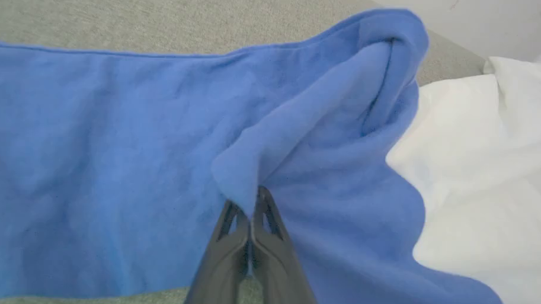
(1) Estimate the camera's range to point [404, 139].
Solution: 0.172 m.
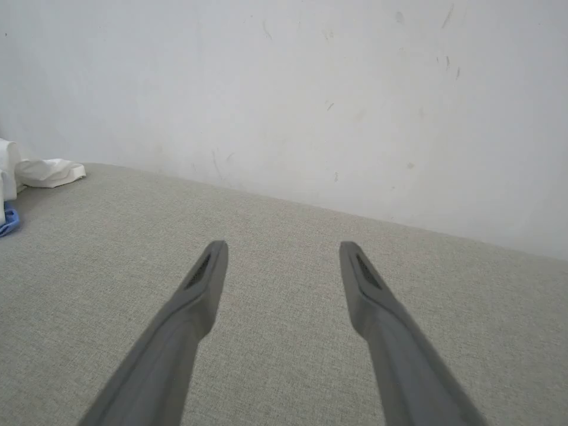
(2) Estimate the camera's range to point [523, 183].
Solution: 0.462 m.
